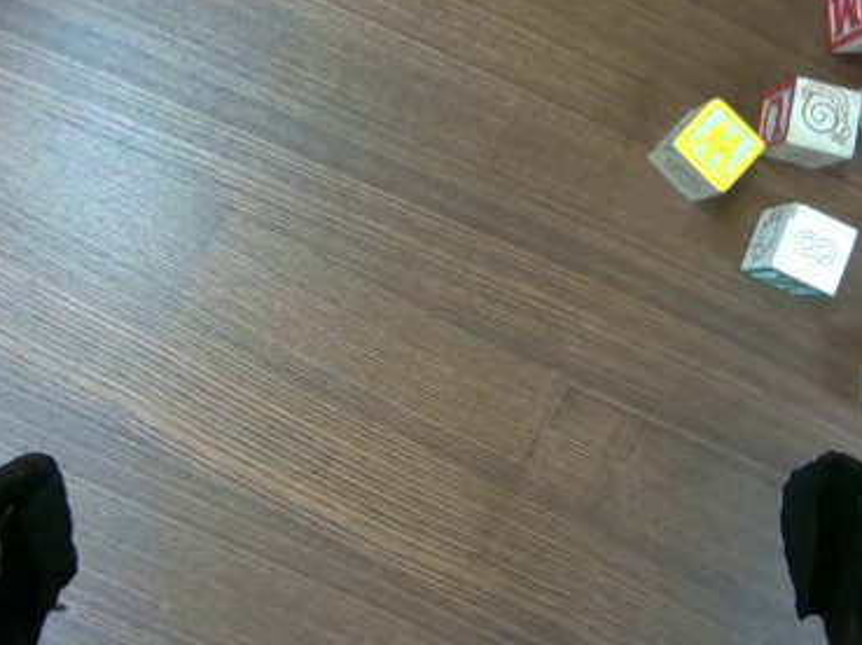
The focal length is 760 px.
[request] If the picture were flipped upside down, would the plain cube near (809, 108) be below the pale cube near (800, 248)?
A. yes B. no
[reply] A. yes
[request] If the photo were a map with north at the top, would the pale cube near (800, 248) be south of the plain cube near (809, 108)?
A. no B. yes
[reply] B. yes
